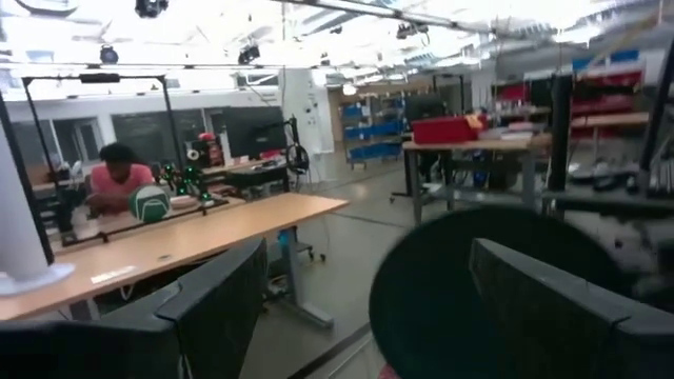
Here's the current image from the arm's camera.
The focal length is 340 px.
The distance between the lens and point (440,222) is 1 ft.
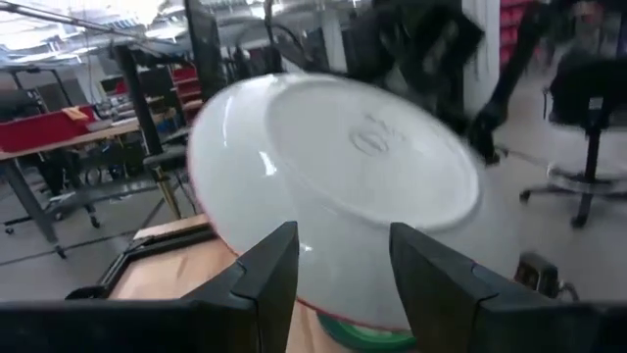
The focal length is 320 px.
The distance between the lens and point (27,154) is 8 ft.
